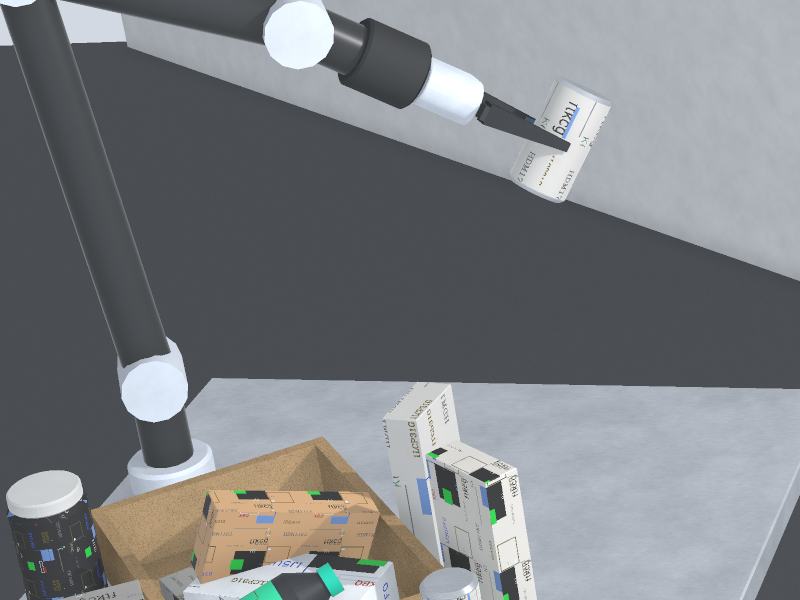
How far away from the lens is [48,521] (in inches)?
102.55

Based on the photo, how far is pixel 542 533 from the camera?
2.70 metres

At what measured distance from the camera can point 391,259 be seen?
19.106 ft

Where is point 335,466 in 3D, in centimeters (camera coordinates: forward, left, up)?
(273.7, 6.7, -17.2)

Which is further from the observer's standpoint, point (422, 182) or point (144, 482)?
point (422, 182)

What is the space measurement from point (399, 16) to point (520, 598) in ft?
12.76

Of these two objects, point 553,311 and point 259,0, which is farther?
point 553,311

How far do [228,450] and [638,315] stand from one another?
2479 mm

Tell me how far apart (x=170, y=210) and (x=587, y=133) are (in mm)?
3567

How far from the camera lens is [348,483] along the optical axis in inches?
106.52

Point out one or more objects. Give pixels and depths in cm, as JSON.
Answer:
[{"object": "box", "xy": [279, 528], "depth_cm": 256.8}]

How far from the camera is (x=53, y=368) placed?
219.23 inches

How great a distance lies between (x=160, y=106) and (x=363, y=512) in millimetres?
4515

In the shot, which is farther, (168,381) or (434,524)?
(168,381)

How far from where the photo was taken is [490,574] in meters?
2.51

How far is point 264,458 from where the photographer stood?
2.78 m

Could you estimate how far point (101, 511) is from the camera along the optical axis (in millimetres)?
2726

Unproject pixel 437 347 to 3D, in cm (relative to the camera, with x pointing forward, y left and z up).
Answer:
(537.0, -7.6, -9.6)
